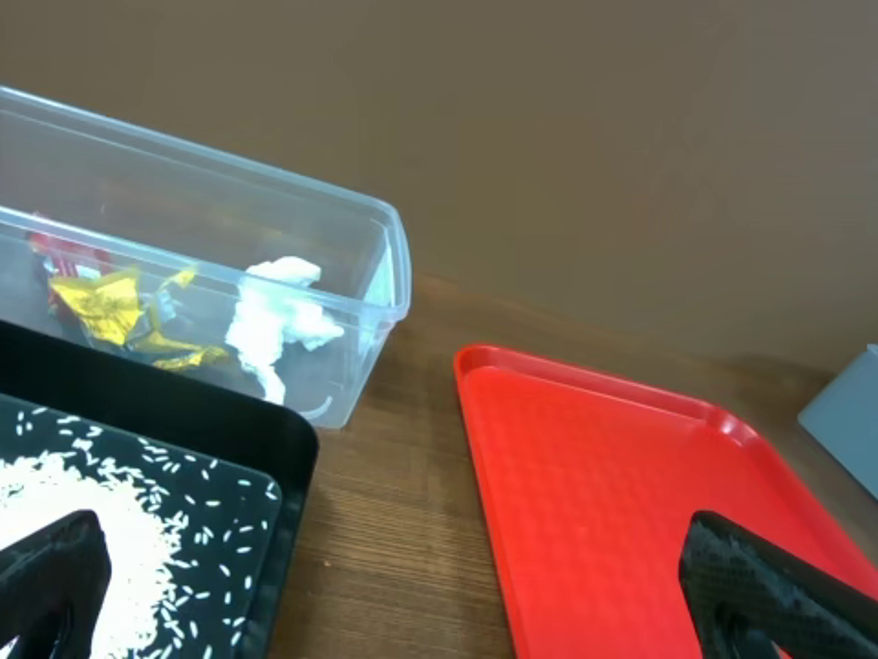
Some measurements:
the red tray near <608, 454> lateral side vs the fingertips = right
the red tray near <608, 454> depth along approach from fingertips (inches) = 11.7
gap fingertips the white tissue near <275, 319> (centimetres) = 23.8
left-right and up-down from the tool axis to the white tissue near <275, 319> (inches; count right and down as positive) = (-2.6, 2.5)
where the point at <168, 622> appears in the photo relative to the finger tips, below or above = below
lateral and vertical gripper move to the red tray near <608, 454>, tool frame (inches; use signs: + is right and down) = (6.3, 8.3)
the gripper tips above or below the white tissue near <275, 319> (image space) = below
